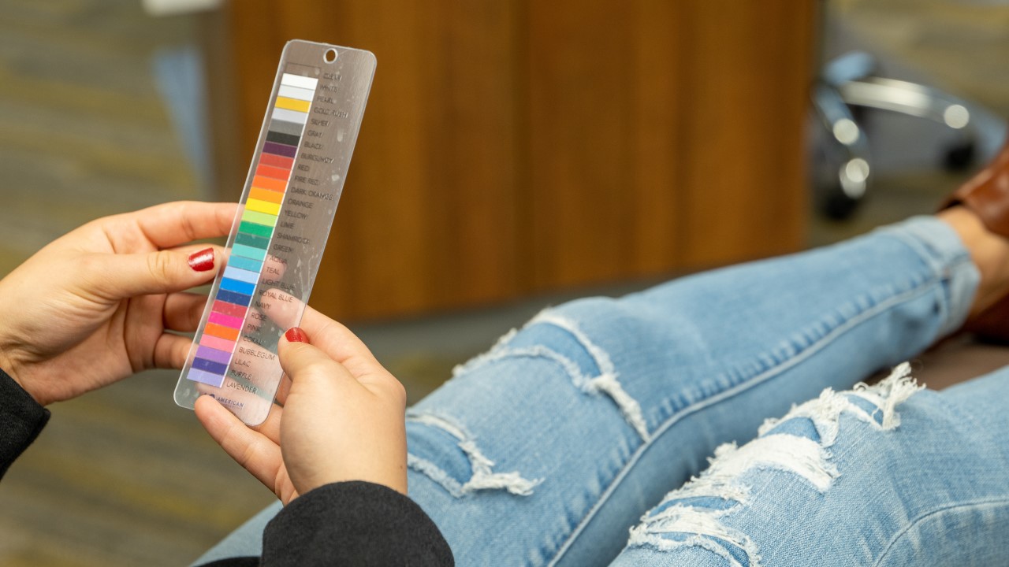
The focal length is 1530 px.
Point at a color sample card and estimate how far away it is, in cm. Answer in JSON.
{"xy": [278, 228], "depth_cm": 75.4}
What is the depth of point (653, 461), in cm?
81.8
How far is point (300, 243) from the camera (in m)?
0.748
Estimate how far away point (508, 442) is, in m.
0.790
